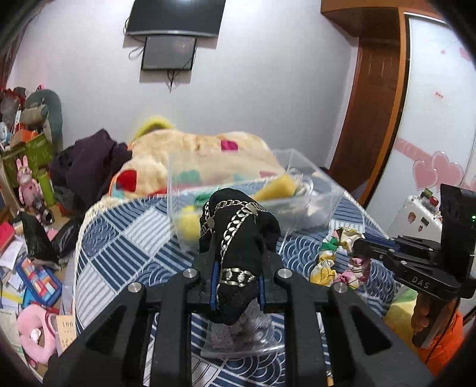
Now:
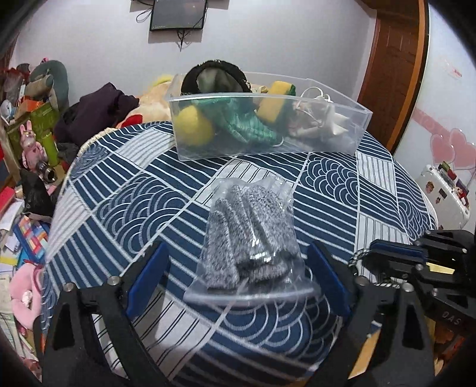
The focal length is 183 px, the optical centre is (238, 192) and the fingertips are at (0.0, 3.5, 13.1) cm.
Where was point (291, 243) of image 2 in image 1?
[265, 321]
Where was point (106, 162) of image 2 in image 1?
[117, 243]
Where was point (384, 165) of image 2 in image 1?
[355, 230]
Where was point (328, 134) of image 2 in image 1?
[303, 216]
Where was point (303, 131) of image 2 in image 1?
[282, 213]
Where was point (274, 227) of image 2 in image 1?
[253, 313]
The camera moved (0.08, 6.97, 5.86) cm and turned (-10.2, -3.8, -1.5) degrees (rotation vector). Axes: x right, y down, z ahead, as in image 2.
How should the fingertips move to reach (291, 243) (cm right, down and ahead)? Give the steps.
Same point in image 1: (265, 321)
Lens distortion: too large to triangulate
Estimated depth ~ 11.3 cm
Right of the camera ~ 3.5 cm
Down from the camera ~ 3.4 cm
Offset = (right, down, depth) - fingertips = (3.5, 3.4, 11.3) - (0.0, 3.5, 13.1) = (3.5, -0.1, -1.8) cm
Between the fingers? maybe
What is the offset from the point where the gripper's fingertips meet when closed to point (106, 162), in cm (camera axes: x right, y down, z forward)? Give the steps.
Same point in image 1: (117, 243)
Lens distortion: too large to triangulate
Estimated depth ~ 18.9 cm
Right of the camera ~ -17.0 cm
Down from the camera ~ -3.9 cm
Offset = (right, down, depth) - fingertips = (-17.0, -3.9, 18.9) - (0.0, 3.5, 13.1) = (-17.0, -7.4, 5.8) cm
Between the fingers? no
